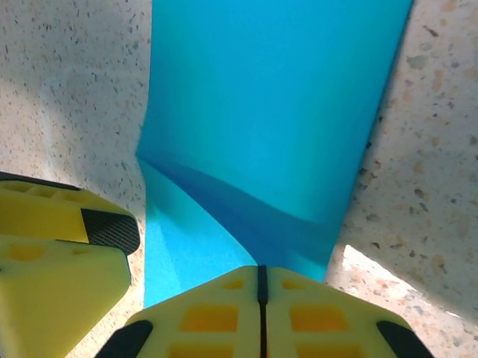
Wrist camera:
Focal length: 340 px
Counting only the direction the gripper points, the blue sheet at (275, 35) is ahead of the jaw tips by 4.1 centimeters.
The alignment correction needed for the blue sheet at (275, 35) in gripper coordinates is 0.4 centimeters to the right and 5.9 centimeters up.
